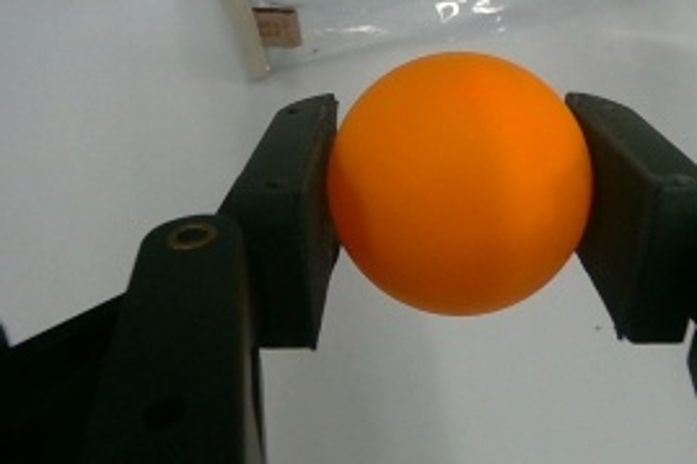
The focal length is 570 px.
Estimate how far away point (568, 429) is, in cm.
24.9
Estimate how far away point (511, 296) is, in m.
0.09
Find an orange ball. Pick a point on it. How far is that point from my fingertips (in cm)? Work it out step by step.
Where the fingertips would meet: pixel (455, 185), depth ≈ 11.2 cm
Orange ball: pixel (462, 180), depth ≈ 8.3 cm
Ahead = object depth - fingertip depth = 8.3 - 11.2 = -2.9 cm
Right of the fingertips ≈ -0.1 cm
Down from the fingertips ≈ -0.2 cm
Total distance = √(ahead² + right² + down²) = √((-2.9)² + (-0.1)² + (-0.2)²) = 2.9 cm
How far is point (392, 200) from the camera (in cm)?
8.5
